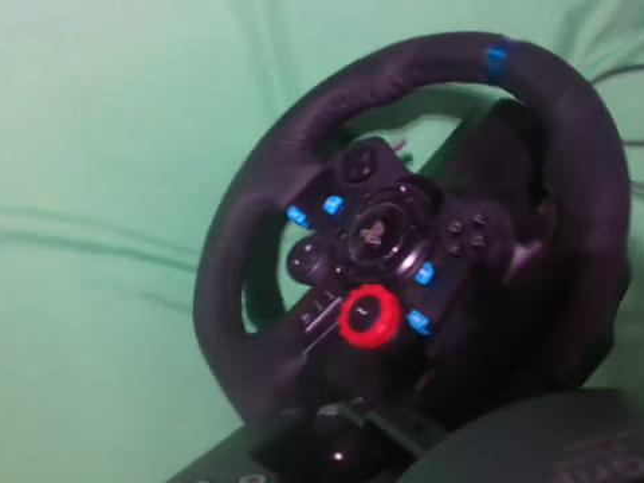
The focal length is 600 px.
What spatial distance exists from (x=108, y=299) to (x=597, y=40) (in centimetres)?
46.5

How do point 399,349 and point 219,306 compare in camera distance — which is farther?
point 219,306

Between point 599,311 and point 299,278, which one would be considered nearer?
point 599,311

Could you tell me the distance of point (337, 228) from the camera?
380mm

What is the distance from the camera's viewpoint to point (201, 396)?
0.536 metres

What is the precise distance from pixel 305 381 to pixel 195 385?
0.223 meters

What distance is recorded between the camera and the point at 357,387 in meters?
0.335

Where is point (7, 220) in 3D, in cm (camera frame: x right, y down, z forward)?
(-26.8, -1.8, 53.2)

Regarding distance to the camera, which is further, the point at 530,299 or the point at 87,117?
the point at 87,117

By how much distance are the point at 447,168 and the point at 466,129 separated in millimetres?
39

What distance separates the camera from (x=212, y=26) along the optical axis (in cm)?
51.1

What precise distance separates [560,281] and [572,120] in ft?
0.265

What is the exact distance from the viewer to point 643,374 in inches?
20.18

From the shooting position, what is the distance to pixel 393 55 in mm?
393

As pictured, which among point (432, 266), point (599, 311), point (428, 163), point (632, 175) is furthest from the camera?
point (632, 175)

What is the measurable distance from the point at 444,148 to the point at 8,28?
0.378 m

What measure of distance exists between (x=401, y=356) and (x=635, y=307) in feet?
0.960

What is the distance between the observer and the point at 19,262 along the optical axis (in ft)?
1.751

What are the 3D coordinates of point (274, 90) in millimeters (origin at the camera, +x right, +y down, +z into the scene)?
(-40, -127, 512)

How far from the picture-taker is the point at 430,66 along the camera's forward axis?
1.243 feet

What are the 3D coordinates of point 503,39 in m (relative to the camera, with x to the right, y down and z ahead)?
(0.103, -0.114, 0.341)

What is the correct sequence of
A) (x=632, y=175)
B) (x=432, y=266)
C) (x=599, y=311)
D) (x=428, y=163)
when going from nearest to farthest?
(x=599, y=311), (x=432, y=266), (x=428, y=163), (x=632, y=175)

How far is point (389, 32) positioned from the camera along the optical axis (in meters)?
0.504
